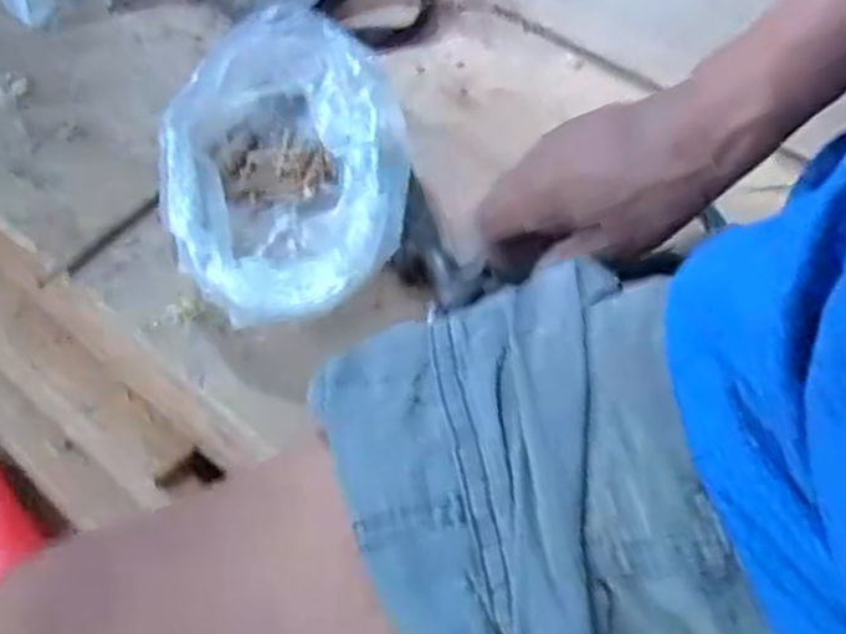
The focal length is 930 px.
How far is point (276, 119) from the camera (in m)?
0.470
